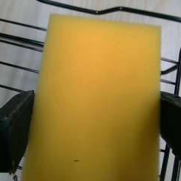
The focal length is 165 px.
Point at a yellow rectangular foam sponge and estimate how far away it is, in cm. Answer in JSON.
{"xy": [97, 101], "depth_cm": 9.5}
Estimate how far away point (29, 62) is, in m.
0.160
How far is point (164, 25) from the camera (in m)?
0.173
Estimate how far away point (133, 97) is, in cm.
9.5
